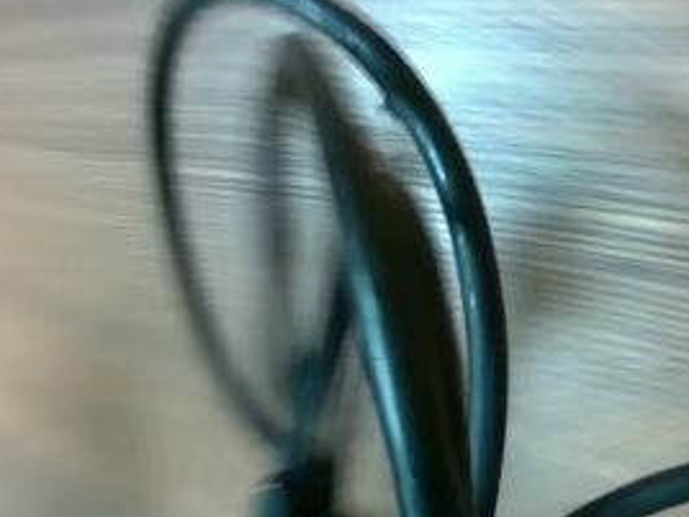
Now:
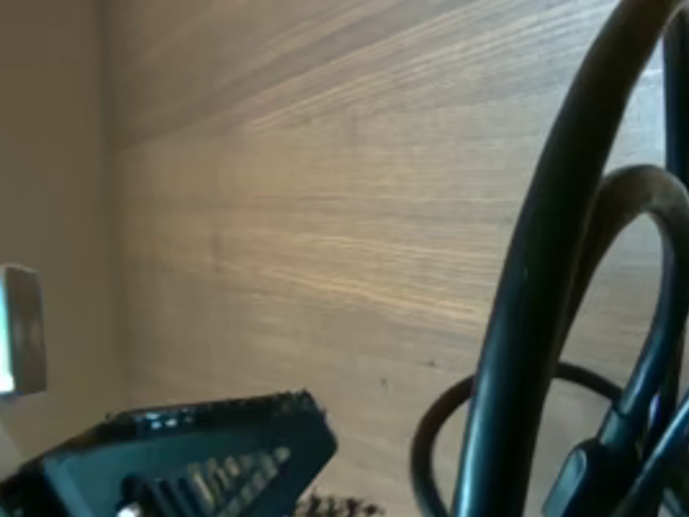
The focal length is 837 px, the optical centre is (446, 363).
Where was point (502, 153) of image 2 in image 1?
[69, 222]
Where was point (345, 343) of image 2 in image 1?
out of view
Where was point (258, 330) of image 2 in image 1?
out of view
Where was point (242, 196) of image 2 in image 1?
out of view
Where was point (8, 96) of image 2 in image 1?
out of view
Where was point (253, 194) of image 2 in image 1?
out of view
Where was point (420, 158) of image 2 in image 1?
out of view
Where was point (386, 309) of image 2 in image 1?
out of view
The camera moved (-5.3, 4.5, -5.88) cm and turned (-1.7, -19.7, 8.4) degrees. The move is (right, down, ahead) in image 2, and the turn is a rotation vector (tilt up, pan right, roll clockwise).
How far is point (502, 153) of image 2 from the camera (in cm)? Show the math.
Match in image 1: (69, 222)
Lens distortion: small
With the camera's turn undone = (69, 222) rotated by (1.7, 19.7, -8.4) degrees = (361, 242)
Shift in x = 361 - 502 = -141 px
Pixels from centre = 361 - 446 = -85 px
Depth = (focal length * move right - pixels from centre * move ahead) / shift = (837 * (-5.3) - (-85) * (-5.88)) / (-141) = (-4436.1 - 499.8) / (-141) = -4935.9 / (-141) = 35.0 cm
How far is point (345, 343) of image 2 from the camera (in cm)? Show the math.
Match in image 1: out of view, so can't triangulate
Depth ≈ 47.0 cm
